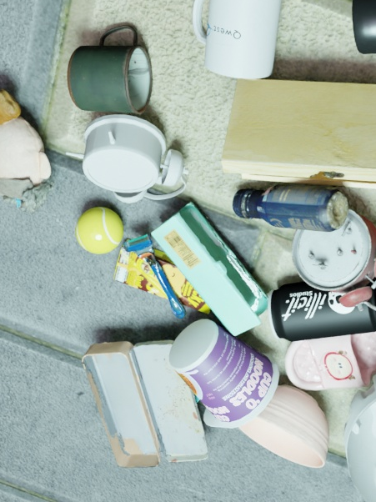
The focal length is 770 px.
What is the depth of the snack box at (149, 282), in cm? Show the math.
Endpoints: (114, 272), (209, 307)
True span ≈ 14.6 cm
Span in the image = √((209 − 114)² + (307 − 272)²) = 101 px
Depth = focal length × true span ÷ span in the image = 770 × 14.6 ÷ 101 = 111.3 cm
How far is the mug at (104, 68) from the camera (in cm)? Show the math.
Endpoints: (118, 24), (118, 113)
True span ≈ 11.2 cm
Span in the image = 113 − 24 = 89 px
Depth = focal length × true span ÷ span in the image = 770 × 11.2 ÷ 89 = 96.9 cm
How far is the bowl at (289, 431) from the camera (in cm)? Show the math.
Endpoints: (254, 417), (324, 464)
True span ≈ 12.5 cm
Span in the image = √((324 − 254)² + (464 − 417)²) = 84 px
Depth = focal length × true span ÷ span in the image = 770 × 12.5 ÷ 84 = 114.6 cm
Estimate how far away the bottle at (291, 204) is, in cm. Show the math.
Endpoints: (233, 201), (349, 210)
True span ≈ 14.9 cm
Span in the image = √((349 − 233)² + (210 − 201)²) = 116 px
Depth = focal length × true span ÷ span in the image = 770 × 14.9 ÷ 116 = 98.9 cm
